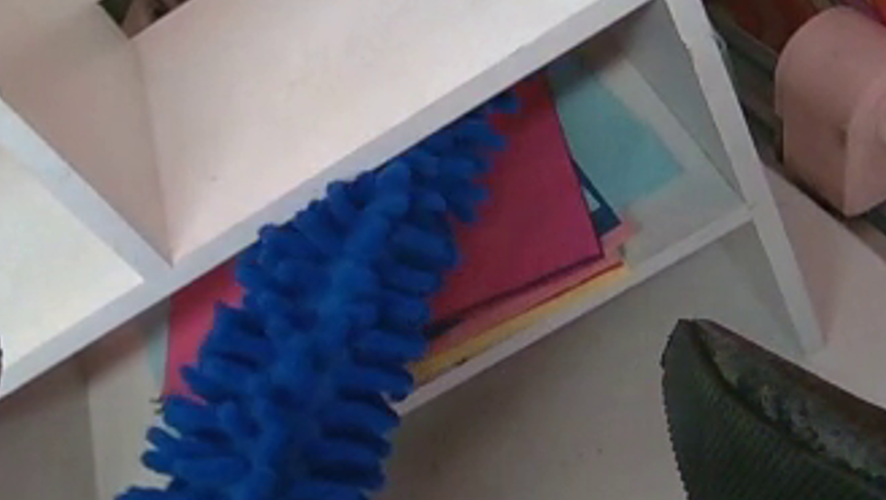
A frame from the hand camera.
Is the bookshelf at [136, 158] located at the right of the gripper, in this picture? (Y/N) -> N
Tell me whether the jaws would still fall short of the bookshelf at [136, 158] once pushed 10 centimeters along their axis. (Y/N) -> Y
